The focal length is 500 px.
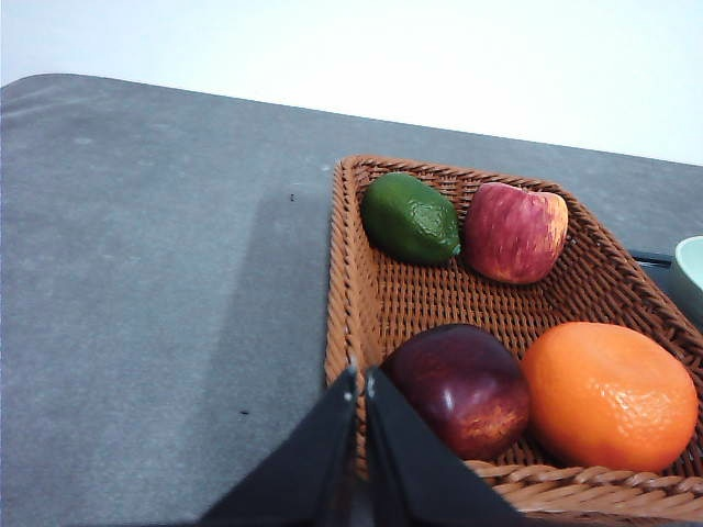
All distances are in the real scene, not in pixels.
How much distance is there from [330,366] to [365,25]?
0.556 m

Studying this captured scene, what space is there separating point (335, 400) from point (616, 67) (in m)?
0.734

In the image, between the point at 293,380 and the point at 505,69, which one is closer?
the point at 293,380

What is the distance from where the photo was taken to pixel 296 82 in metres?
0.677

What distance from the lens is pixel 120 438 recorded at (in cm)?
23.1

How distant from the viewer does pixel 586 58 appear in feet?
2.211

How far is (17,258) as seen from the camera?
0.327 meters

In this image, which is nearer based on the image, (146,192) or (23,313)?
(23,313)

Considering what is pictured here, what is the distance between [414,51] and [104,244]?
47.5 cm

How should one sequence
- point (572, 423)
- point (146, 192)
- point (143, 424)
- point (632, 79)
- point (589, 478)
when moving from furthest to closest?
point (632, 79) → point (146, 192) → point (143, 424) → point (572, 423) → point (589, 478)

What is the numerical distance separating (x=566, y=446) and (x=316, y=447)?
170mm

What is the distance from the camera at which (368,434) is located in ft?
0.341

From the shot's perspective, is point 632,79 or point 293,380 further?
point 632,79

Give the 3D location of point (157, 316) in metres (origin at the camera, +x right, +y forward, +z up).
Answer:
(-0.126, 0.303, -0.033)

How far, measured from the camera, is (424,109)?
27.78 inches

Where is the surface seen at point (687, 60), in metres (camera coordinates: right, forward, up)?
(0.437, 0.679, 0.275)

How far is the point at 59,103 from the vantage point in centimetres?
56.3

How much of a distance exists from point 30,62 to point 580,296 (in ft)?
2.349

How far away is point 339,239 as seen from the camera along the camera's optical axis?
287 mm

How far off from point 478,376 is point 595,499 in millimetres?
57

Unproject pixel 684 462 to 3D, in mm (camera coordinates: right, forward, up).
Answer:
(149, 234, -94)

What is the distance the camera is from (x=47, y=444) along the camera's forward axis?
0.223 metres

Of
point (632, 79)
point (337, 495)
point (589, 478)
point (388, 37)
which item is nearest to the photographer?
point (337, 495)
